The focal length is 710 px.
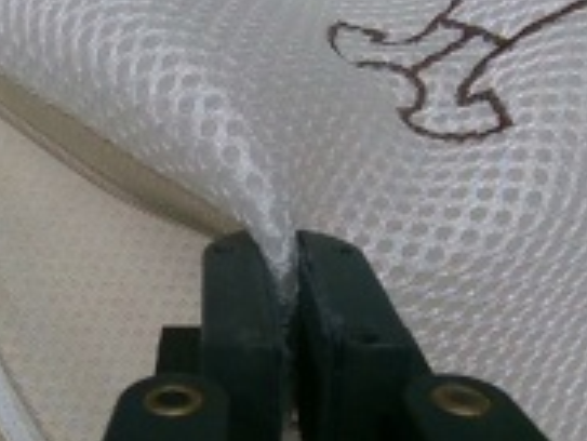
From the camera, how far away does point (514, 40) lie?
0.660 feet

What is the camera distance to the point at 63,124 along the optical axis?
0.560ft

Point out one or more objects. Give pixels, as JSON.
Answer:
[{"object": "white mesh laundry bag", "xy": [582, 261]}]

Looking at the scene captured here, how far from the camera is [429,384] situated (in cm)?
7.5

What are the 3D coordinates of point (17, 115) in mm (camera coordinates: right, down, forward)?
(-72, -28, 179)

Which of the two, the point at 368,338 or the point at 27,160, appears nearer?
the point at 368,338

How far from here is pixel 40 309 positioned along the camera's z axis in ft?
0.553

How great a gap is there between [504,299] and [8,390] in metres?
0.118

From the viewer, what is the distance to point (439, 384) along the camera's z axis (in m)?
0.076

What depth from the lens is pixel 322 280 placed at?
0.300 ft

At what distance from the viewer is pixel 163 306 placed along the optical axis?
0.171 meters

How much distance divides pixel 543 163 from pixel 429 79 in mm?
38

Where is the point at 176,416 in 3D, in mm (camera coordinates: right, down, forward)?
(-11, 19, 67)

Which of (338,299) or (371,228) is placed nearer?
(338,299)

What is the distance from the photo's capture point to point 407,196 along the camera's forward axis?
16.9 cm

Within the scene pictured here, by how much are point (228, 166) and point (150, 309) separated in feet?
0.216

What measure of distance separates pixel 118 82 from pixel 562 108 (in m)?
0.114

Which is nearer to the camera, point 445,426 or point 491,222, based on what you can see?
point 445,426
